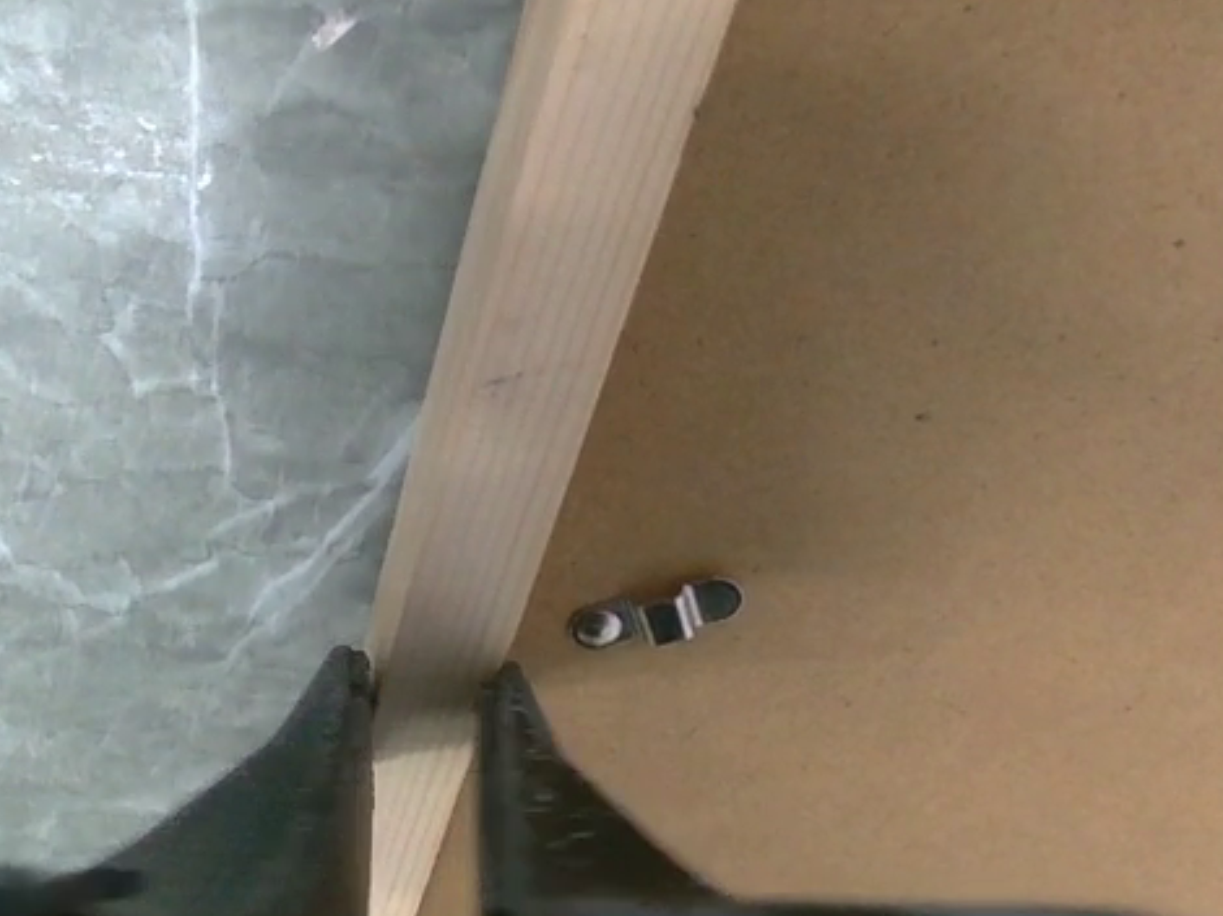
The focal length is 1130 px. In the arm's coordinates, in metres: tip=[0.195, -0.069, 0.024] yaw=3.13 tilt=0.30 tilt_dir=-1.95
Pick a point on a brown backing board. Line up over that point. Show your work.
Brown backing board: pixel (1099, 394)
Where the gripper would land: (432, 607)
Error right in the image ≈ 0.087 m
Error up in the image ≈ 0.034 m
Image right, in the arm's axes = (cos(yaw), sin(yaw)) = (cos(3.13), sin(3.13)) = (-1.000, 0.012)
Image up, in the arm's axes = (-sin(yaw), cos(yaw)) = (-0.012, -1.000)
Move = error right × image right + error up × image up = 0.087 × (-1.000, 0.012) + 0.034 × (-0.012, -1.000) = (-0.087, -0.033) m
Goal = tip + move = (0.195, -0.069) + (-0.087, -0.033) = (0.108, -0.102) m
Distance to move = √((-0.087)² + (-0.033)²) = 0.093 m
Lined up to begin with (within 0.02 m)? 0.093 ≥ 0.02, so no
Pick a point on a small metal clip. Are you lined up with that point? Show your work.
Small metal clip: pixel (698, 605)
Where the gripper would land: (432, 607)
Error right in the image ≈ 0.037 m
Error up in the image ≈ 0.002 m
Image right, in the arm's axes = (cos(yaw), sin(yaw)) = (cos(3.13), sin(3.13)) = (-1.000, 0.012)
Image up, in the arm's axes = (-sin(yaw), cos(yaw)) = (-0.012, -1.000)
Move = error right × image right + error up × image up = 0.037 × (-1.000, 0.012) + 0.002 × (-0.012, -1.000) = (-0.037, -0.002) m
Goal = tip + move = (0.195, -0.069) + (-0.037, -0.002) = (0.158, -0.071) m
Distance to move = √((-0.037)² + (-0.002)²) = 0.037 m
Lined up (within 0.02 m)? 0.037 ≥ 0.02, so no
